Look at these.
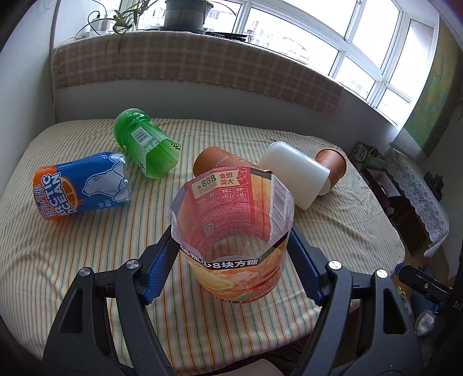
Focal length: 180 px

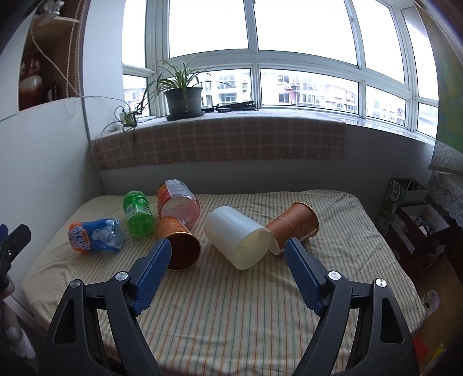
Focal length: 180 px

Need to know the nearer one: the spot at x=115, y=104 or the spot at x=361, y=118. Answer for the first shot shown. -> Closer: the spot at x=115, y=104
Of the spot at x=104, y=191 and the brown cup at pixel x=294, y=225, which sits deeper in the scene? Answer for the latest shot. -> The spot at x=104, y=191 is deeper.
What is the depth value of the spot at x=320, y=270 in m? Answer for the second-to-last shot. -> Its depth is about 0.069 meters.
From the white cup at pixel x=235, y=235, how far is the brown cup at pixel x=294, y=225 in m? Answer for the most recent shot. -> Somewhere around 0.097 meters.
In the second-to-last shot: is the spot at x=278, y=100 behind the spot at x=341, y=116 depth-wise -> Nope
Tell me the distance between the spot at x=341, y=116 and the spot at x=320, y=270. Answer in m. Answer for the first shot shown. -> I get 0.695 meters.
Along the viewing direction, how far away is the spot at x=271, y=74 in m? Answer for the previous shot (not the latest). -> 0.415 meters or so.
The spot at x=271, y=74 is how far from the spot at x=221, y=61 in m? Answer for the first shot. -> It's about 0.143 meters.
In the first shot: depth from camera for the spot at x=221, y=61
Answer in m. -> Approximately 0.367 meters.
